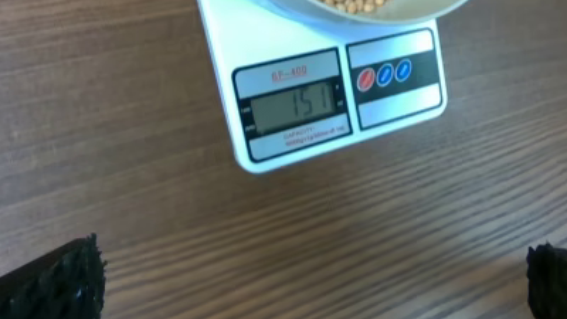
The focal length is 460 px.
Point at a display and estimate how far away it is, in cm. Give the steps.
Pixel: (302, 104)
Edges: (254, 117), (334, 96)
Apparent size = √((334 - 254)² + (117 - 96)²) = 83 px
Real size ≈ 5.0 cm
Depth = focal length · real size / apparent size = 460 · 5.0 / 83 = 27.7 cm
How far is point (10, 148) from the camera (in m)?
0.229
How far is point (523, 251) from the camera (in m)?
0.361
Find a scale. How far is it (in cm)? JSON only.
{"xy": [328, 84], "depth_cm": 27.9}
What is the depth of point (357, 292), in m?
0.302
